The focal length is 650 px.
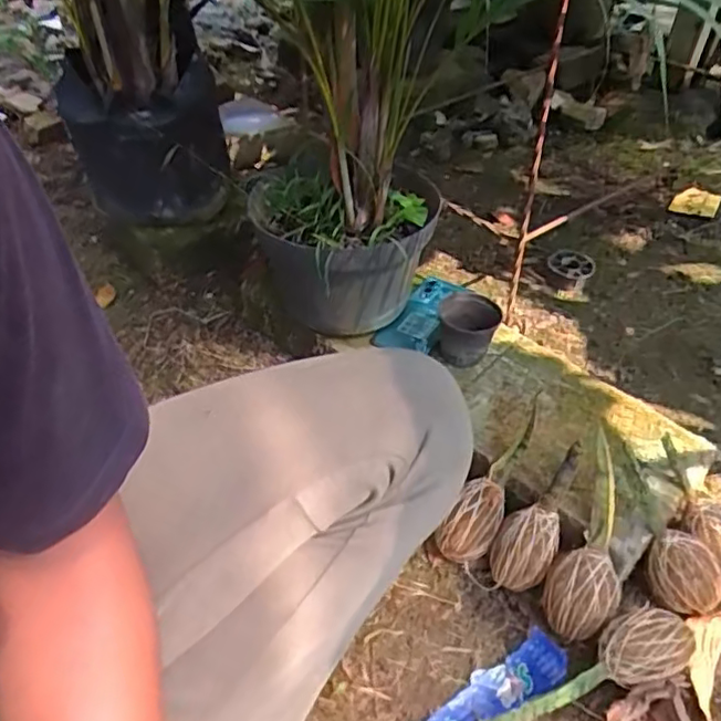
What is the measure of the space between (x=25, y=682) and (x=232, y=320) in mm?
662

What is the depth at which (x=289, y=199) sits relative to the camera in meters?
0.775

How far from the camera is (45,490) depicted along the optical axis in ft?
0.993

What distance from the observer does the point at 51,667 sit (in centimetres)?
33.8

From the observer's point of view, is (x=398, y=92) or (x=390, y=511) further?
(x=398, y=92)

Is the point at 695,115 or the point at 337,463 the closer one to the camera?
the point at 337,463

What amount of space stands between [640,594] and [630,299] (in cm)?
52.8

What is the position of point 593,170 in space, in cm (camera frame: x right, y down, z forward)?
(49.6, -40.4, 138.5)

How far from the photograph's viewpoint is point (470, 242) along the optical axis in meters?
1.120

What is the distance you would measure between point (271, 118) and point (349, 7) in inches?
30.42

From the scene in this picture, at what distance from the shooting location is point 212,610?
420 mm

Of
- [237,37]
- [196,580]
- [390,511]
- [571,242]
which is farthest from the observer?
[237,37]

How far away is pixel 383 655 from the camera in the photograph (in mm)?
610

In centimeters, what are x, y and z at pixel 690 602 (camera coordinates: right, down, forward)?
(30.9, 22.6, 60.8)

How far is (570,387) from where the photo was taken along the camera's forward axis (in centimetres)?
77.0

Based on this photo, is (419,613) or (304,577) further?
(419,613)

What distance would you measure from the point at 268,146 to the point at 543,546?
1022 mm

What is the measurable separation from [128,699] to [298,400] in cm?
20.7

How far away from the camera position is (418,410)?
47.0cm

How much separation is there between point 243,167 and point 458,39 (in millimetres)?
873

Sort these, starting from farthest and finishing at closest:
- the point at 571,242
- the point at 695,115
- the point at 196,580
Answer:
the point at 695,115 → the point at 571,242 → the point at 196,580

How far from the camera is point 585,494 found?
25.79 inches

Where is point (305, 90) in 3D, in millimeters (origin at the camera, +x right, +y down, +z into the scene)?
(-137, -675, 1622)
